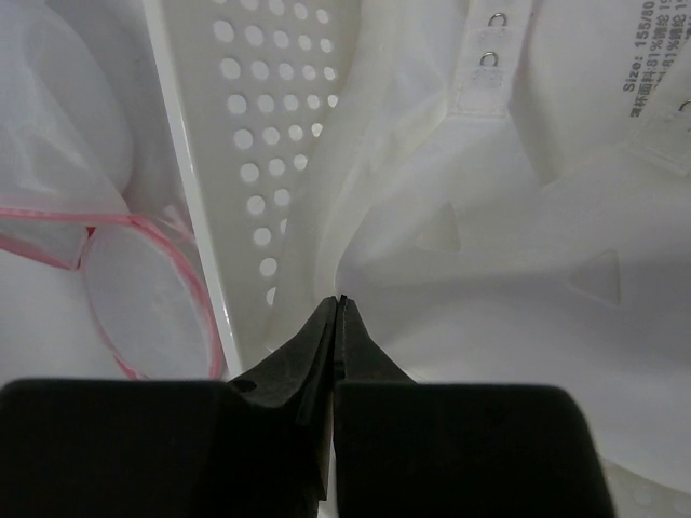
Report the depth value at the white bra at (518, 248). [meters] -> 0.149 m
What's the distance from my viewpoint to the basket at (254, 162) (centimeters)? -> 14.9 cm
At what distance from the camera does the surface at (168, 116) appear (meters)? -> 0.132 m
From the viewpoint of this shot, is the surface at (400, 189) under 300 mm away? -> yes
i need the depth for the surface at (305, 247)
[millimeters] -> 171 mm
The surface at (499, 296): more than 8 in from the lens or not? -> no
